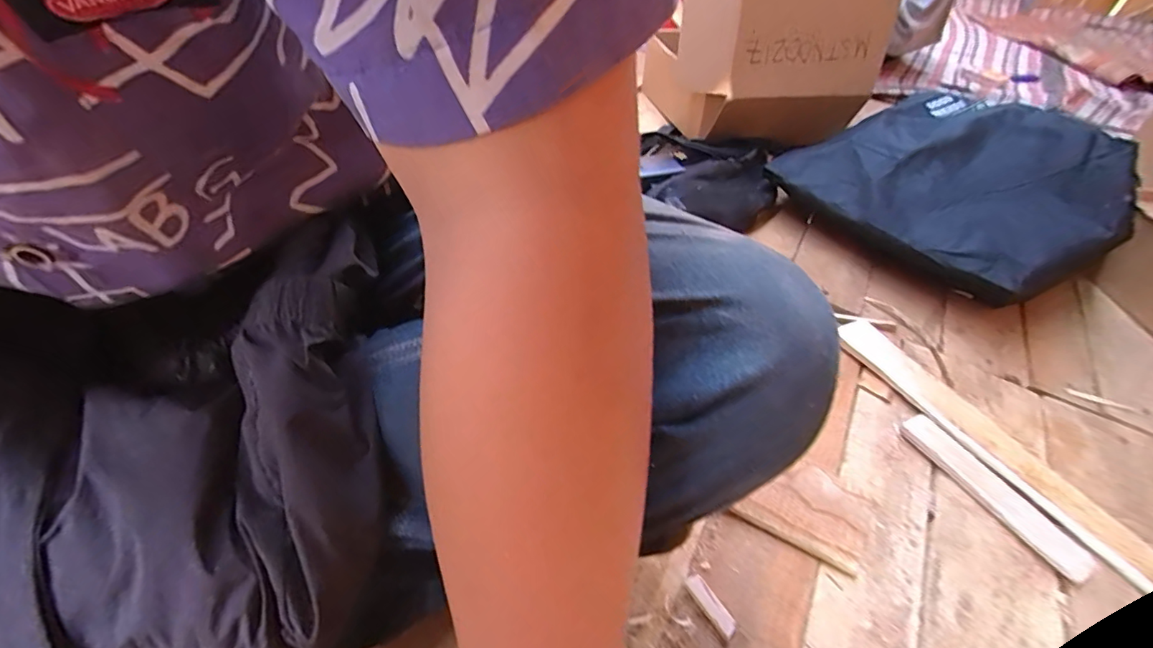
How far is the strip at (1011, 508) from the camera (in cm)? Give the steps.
Endpoints: (905, 420), (1089, 576)
Real size ≈ 20.3 cm
Size in pixels = √((1089 − 905)² + (576 − 420)²) = 241 px
Focal length ≈ 510 px
Distance from the camera = focal length × real size / size in pixels = 510 × 20.3 / 241 = 43.0 cm
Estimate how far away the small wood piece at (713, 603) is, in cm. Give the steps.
Endpoints: (689, 575), (733, 636)
Real size ≈ 5.2 cm
Size in pixels = √((733 − 689)² + (636 − 575)²) = 75 px
Distance from the camera = focal length × real size / size in pixels = 510 × 5.2 / 75 = 35.4 cm
